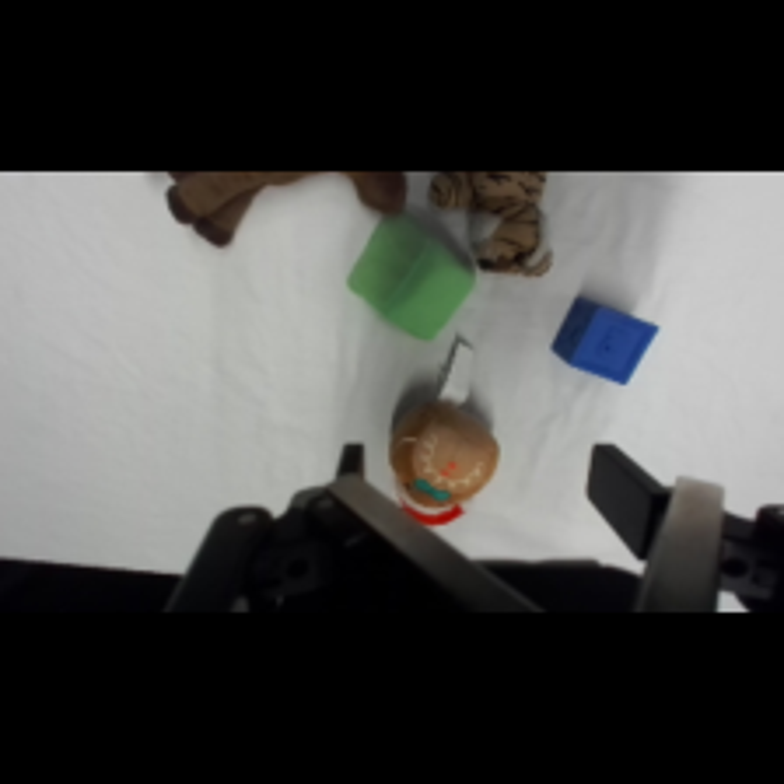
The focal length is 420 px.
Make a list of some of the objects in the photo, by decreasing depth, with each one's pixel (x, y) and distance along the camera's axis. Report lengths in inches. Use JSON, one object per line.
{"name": "brown plush toy", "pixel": [439, 453], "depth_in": 14.5}
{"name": "green block", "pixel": [404, 274], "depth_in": 13.9}
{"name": "blue block", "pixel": [596, 341], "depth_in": 13.9}
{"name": "brown plush toy", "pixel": [215, 204], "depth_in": 13.7}
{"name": "tiger striped plush toy", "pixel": [516, 246], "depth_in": 13.3}

